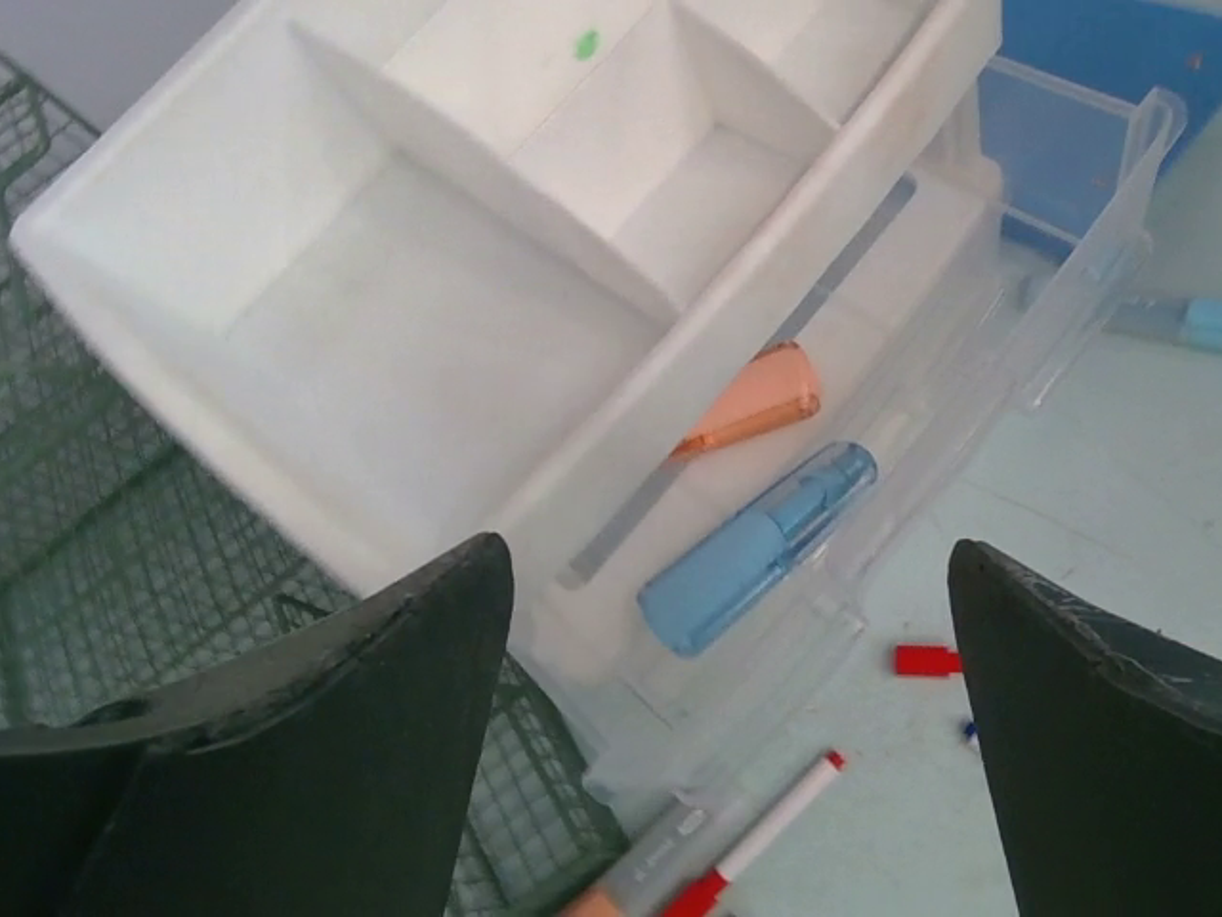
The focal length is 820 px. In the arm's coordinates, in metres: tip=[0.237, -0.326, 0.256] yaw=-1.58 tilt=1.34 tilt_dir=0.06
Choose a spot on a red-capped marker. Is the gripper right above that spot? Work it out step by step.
Red-capped marker: at (760, 835)
Where the gripper would land: (880, 731)
Offset right in the picture ≈ -0.056 m
Offset up in the picture ≈ -0.043 m
Picture right, in the arm's axes = (cos(yaw), sin(yaw)) = (cos(-1.58), sin(-1.58)) = (-0.009, -1.000)
Picture up, in the arm's axes = (-sin(yaw), cos(yaw)) = (1.000, -0.009)
Move = offset right × picture right + offset up × picture up = -0.056 × (-0.009, -1.000) + (-0.043) × (1.000, -0.009) = (-0.042, 0.056) m
Goal = tip + move = (0.237, -0.326) + (-0.042, 0.056) = (0.195, -0.270) m
Distance to move = √((-0.042)² + 0.056²) = 0.070 m
Lined up (within 0.02 m)? 0.070 ≥ 0.02, so no
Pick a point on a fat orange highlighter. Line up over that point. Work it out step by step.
Fat orange highlighter: at (772, 396)
Where the gripper would land: (880, 731)
Offset right in the picture ≈ -0.010 m
Offset up in the picture ≈ 0.085 m
Picture right, in the arm's axes = (cos(yaw), sin(yaw)) = (cos(-1.58), sin(-1.58)) = (-0.009, -1.000)
Picture up, in the arm's axes = (-sin(yaw), cos(yaw)) = (1.000, -0.009)
Move = offset right × picture right + offset up × picture up = -0.010 × (-0.009, -1.000) + 0.085 × (1.000, -0.009) = (0.085, 0.009) m
Goal = tip + move = (0.237, -0.326) + (0.085, 0.009) = (0.322, -0.317) m
Distance to move = √(0.085² + 0.009²) = 0.085 m
Lined up before moving (within 0.02 m)? 0.085 ≥ 0.02, so no
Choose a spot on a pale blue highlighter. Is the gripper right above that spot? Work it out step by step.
Pale blue highlighter: at (709, 587)
Where the gripper would land: (880, 731)
Offset right in the picture ≈ -0.031 m
Offset up in the picture ≈ 0.023 m
Picture right, in the arm's axes = (cos(yaw), sin(yaw)) = (cos(-1.58), sin(-1.58)) = (-0.009, -1.000)
Picture up, in the arm's axes = (-sin(yaw), cos(yaw)) = (1.000, -0.009)
Move = offset right × picture right + offset up × picture up = -0.031 × (-0.009, -1.000) + 0.023 × (1.000, -0.009) = (0.023, 0.031) m
Goal = tip + move = (0.237, -0.326) + (0.023, 0.031) = (0.260, -0.295) m
Distance to move = √(0.023² + 0.031²) = 0.039 m
Lined up (within 0.02 m)? 0.039 ≥ 0.02, so no
